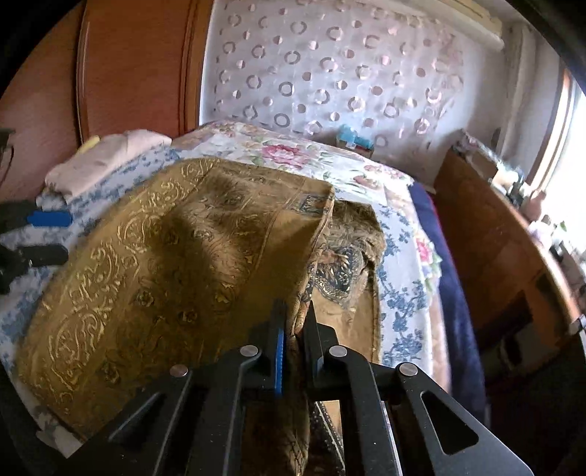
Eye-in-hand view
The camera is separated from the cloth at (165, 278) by 0.165 m.
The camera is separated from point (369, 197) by 0.999 m.
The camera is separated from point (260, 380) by 0.064 m.
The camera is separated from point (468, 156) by 1.377 m.
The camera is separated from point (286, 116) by 1.851 m.
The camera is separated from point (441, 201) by 1.659 m.
